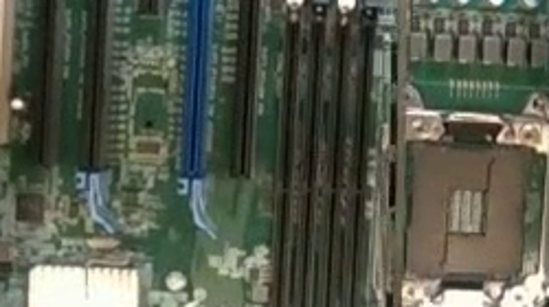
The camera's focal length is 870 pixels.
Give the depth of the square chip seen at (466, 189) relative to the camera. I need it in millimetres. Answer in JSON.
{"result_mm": 372}
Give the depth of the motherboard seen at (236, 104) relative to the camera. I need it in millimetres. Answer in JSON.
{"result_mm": 361}
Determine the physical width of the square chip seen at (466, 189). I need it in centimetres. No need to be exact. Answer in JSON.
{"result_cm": 5}
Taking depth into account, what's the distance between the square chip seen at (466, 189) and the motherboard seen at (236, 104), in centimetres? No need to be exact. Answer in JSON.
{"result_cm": 11}
